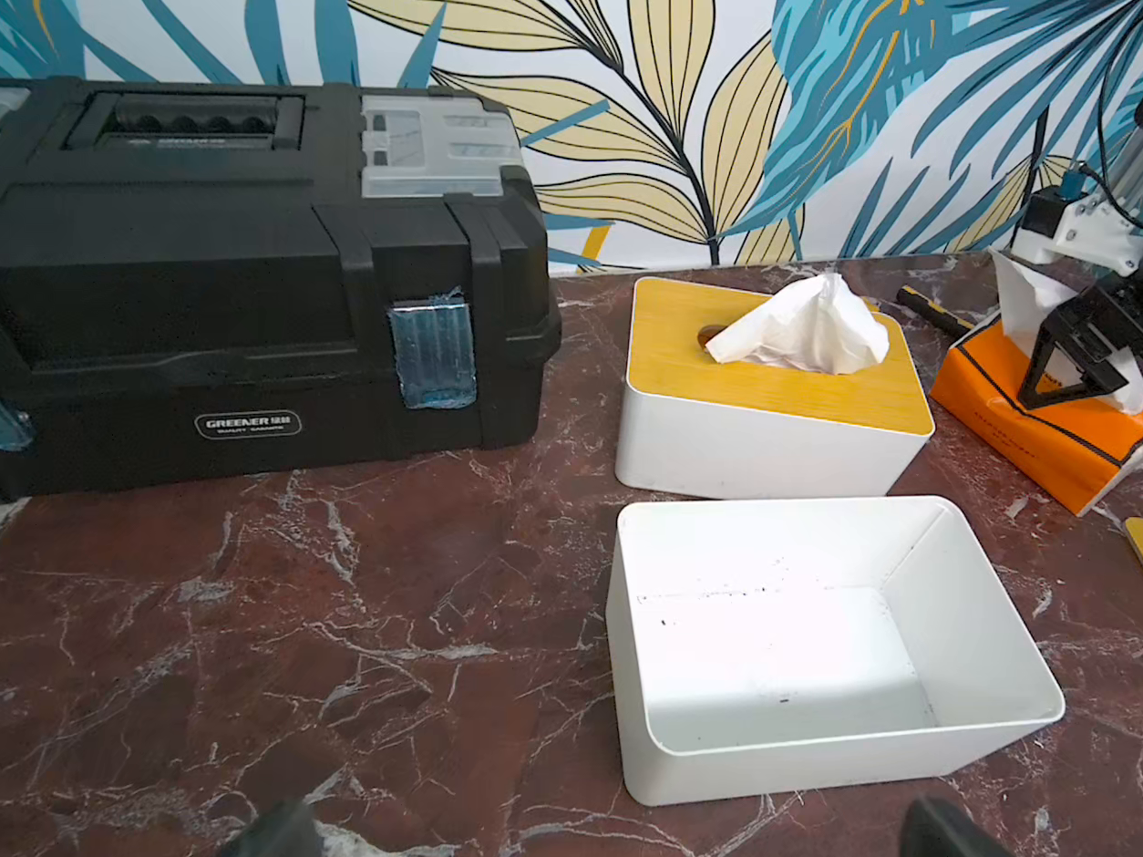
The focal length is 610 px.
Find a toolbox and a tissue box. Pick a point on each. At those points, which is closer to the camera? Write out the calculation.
Toolbox: at (70, 283), depth ≈ 30.7 cm
Tissue box: at (726, 431), depth ≈ 41.9 cm
Depths: 30.7 < 41.9
Closer: toolbox
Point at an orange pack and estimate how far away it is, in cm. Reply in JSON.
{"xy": [1078, 443], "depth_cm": 48.6}
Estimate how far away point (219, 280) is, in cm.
32.5
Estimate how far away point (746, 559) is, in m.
0.40
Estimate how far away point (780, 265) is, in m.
0.70
